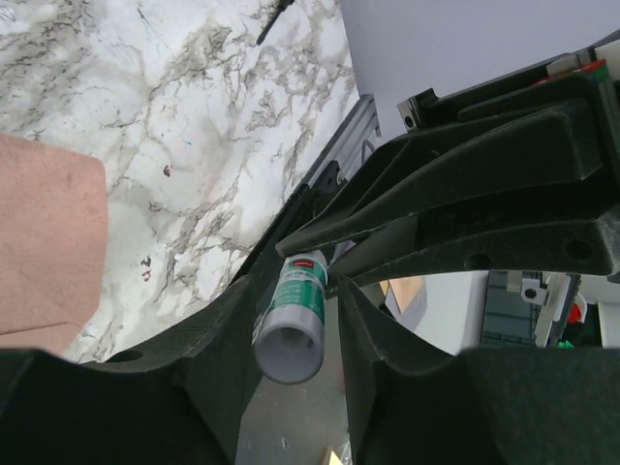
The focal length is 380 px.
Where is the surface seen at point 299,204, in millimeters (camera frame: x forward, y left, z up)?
(526, 19, 45)

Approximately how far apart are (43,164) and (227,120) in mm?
196

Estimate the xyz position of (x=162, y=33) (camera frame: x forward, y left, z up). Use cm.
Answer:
(31.2, 12.5, 16.9)

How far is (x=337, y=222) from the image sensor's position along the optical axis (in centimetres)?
16.5

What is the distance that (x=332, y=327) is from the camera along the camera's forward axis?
2.123 ft

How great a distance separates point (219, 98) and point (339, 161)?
298 millimetres

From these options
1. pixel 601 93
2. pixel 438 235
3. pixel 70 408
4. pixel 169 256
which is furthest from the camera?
pixel 169 256

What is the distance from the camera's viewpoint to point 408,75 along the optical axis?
0.683 m

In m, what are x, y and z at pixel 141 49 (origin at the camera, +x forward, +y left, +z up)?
(0.296, 0.135, 0.147)

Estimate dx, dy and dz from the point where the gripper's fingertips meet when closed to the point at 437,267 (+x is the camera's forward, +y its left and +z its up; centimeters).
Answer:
(0.4, -5.7, 0.7)

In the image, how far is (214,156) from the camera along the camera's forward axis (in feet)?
1.237

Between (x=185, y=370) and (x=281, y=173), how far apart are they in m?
0.433

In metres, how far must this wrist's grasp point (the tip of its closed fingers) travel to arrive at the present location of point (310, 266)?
0.010

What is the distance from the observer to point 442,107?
174 millimetres

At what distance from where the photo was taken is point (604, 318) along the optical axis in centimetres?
254.9

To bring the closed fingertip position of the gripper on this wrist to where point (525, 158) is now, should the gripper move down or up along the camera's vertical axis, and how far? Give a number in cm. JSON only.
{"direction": "up", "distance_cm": 4.3}

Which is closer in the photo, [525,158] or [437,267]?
[525,158]

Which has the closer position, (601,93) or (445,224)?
(601,93)

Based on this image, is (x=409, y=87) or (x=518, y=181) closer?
(x=518, y=181)

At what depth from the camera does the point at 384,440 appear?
6.5 centimetres

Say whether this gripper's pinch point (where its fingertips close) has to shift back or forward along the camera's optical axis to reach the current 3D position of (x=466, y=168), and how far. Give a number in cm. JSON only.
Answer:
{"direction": "back", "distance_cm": 2.1}

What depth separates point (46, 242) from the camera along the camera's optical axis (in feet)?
0.779

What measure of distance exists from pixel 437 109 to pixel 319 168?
1.336 ft

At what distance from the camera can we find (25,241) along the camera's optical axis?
0.229 metres

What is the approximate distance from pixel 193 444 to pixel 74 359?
249 mm

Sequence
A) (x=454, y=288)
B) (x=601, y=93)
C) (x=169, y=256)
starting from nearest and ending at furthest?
(x=601, y=93)
(x=169, y=256)
(x=454, y=288)

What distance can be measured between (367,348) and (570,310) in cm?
71.5
